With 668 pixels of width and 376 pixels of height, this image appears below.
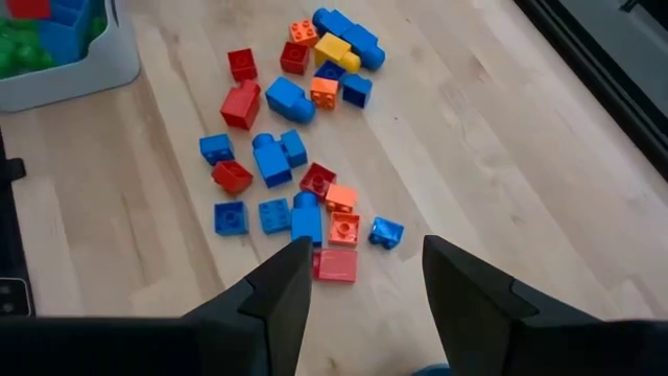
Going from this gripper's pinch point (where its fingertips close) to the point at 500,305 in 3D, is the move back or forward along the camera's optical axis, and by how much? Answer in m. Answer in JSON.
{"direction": "back", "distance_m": 0.045}

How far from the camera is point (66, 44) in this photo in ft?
1.205

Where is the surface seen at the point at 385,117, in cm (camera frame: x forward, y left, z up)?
(43.8, -6.5, 9.3)

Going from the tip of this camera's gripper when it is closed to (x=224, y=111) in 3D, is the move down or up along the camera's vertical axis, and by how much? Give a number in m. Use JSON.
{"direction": "up", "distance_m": 0.111}

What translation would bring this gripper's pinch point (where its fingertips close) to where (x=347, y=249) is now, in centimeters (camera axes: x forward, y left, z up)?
(26.8, -0.2, -4.7)

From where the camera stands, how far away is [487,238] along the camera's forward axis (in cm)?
38.7

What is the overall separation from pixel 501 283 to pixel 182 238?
37.3 cm

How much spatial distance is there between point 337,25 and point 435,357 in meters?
0.413

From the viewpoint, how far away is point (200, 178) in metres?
0.404

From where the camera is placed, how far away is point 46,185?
0.396 metres

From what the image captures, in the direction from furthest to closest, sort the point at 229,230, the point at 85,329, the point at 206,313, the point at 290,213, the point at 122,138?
the point at 122,138
the point at 290,213
the point at 229,230
the point at 206,313
the point at 85,329

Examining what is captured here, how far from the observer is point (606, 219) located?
1.301 ft

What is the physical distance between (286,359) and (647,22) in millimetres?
2270

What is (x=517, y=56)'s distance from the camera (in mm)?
475

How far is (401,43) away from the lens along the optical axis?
0.478 meters

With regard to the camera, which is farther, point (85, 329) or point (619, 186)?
point (619, 186)

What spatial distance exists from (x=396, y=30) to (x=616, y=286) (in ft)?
1.378

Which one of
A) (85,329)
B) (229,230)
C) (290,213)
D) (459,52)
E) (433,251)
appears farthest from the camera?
(459,52)

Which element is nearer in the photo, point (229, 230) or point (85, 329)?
point (85, 329)

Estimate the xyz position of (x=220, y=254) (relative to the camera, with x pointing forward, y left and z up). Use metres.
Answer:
(0.375, 0.127, -0.072)

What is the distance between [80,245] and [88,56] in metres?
0.214

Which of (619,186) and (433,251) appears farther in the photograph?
(619,186)

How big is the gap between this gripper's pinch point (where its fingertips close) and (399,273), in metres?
0.279

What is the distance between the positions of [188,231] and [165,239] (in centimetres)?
2.6

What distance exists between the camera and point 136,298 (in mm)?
357

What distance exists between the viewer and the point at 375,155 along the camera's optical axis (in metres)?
0.419

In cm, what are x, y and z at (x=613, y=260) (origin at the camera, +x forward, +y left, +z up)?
(38.1, -31.6, -8.1)
